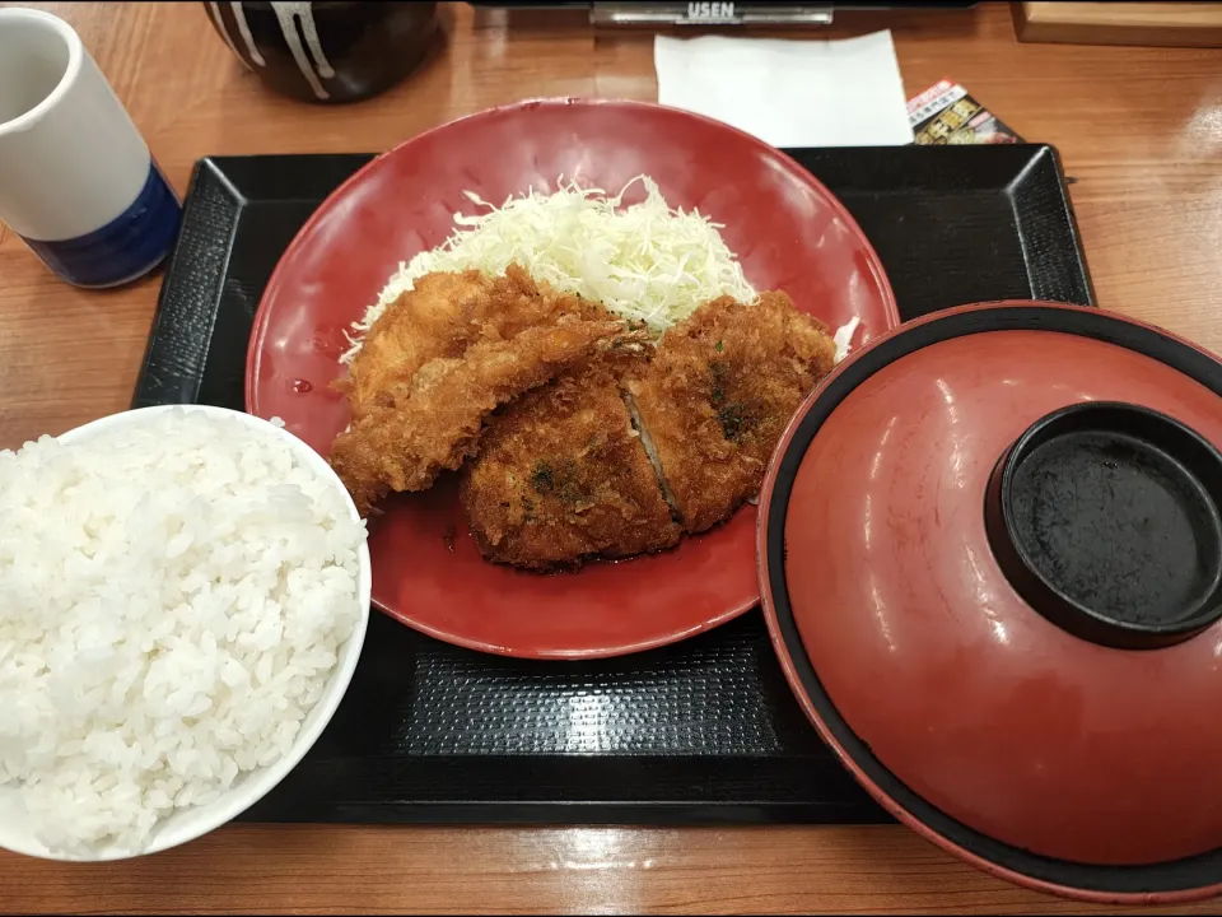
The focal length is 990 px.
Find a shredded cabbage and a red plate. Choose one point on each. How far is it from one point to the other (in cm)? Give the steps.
Shredded cabbage: pixel (588, 255), depth ~ 39.3 cm
Red plate: pixel (419, 222), depth ~ 41.7 cm
Gap in the image plane ~ 7.5 cm
Depth gap = 41.7 - 39.3 = 2.4 cm
Total distance = sqrt(gap in the image plane**2 + depth gap**2) = sqrt(7.5**2 + 2.4**2) = 7.9 cm
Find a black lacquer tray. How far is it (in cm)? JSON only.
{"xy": [629, 703], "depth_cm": 33.9}
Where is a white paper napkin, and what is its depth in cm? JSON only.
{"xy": [791, 87], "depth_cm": 46.5}
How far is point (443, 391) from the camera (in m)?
0.344
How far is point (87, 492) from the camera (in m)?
0.300
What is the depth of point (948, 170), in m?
0.428
